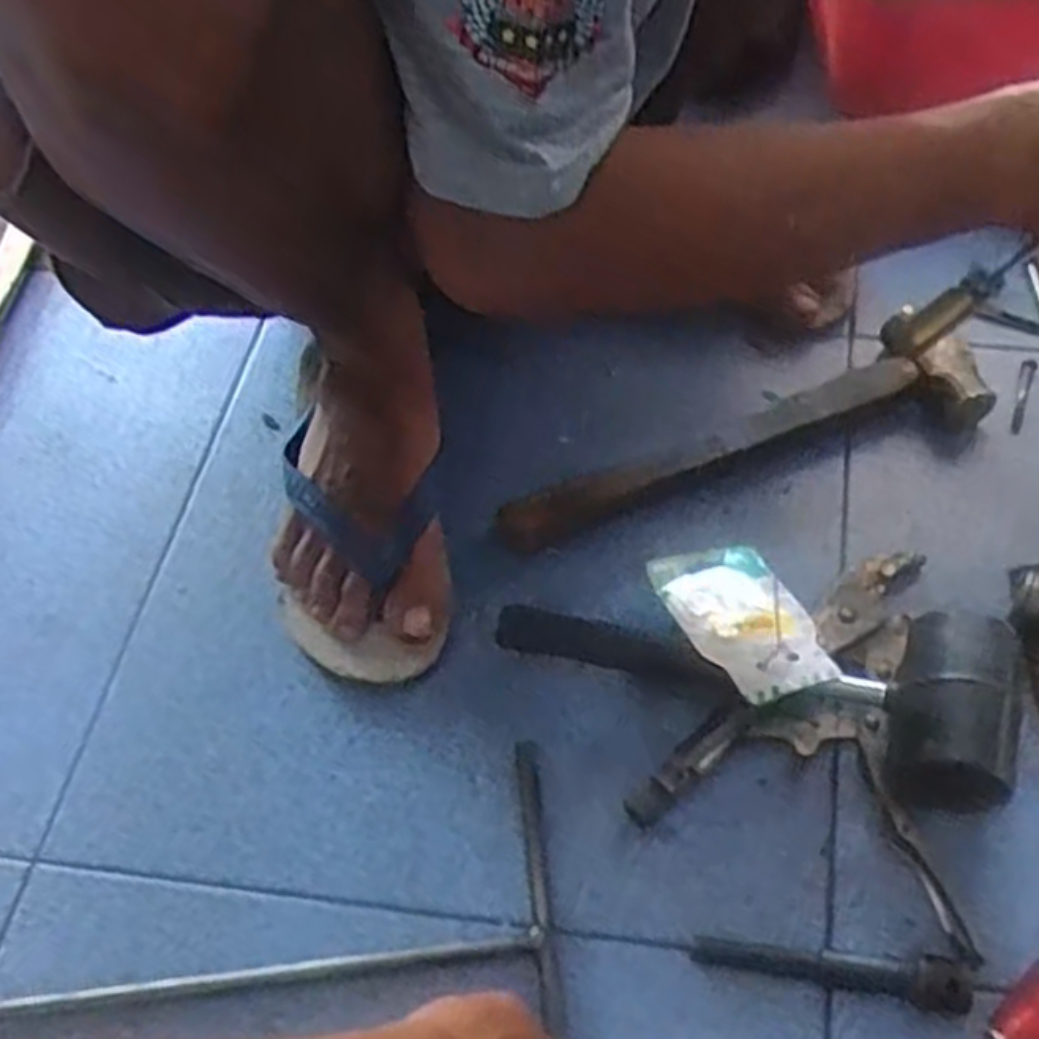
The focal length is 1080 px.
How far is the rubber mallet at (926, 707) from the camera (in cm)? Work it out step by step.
Edge pixels: (497, 642), (1020, 648)
True size ~ 27.5 cm
Size in the image = sqrt((1020 - 497)**2 + (648 - 642)**2) = 523 px
Depth = focal length * true size / size in the image = 1080 * 27.5 / 523 = 56.8 cm
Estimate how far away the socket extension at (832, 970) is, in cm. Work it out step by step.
Edge pixels: (697, 936), (973, 992)
True size ~ 12.9 cm
Size in the image = sqrt((973 - 697)**2 + (992 - 936)**2) = 282 px
Depth = focal length * true size / size in the image = 1080 * 12.9 / 282 = 49.4 cm
